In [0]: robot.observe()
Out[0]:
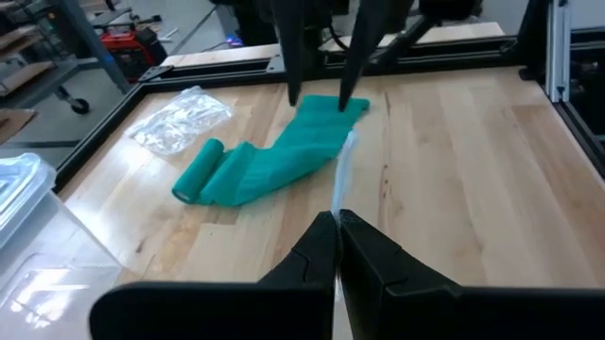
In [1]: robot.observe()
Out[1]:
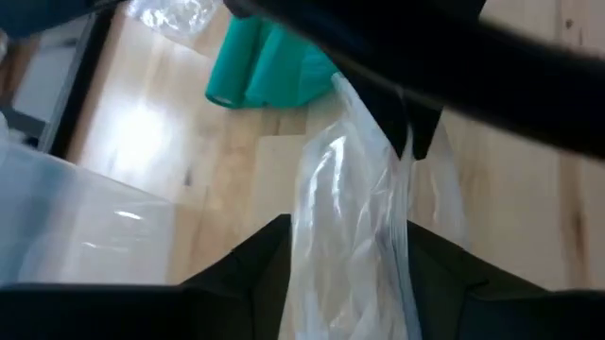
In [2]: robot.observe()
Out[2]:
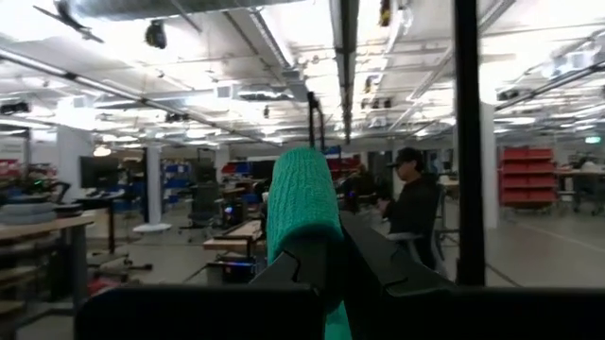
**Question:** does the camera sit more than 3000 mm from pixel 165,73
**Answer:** Yes.

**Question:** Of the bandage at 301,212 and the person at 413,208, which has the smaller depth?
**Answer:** The bandage.

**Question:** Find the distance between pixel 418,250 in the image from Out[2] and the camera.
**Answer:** 2067 mm.

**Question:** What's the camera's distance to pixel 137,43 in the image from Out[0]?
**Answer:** 2294 mm.

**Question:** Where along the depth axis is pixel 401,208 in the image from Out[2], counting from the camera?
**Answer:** 2140 mm.

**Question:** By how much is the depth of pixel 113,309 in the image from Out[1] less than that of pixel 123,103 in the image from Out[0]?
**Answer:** 586 mm.

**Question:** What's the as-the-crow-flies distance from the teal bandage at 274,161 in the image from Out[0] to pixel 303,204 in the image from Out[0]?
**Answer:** 70 mm.

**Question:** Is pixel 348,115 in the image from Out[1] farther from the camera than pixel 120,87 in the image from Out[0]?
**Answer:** No.

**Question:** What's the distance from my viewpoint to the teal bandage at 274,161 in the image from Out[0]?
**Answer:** 404 mm.

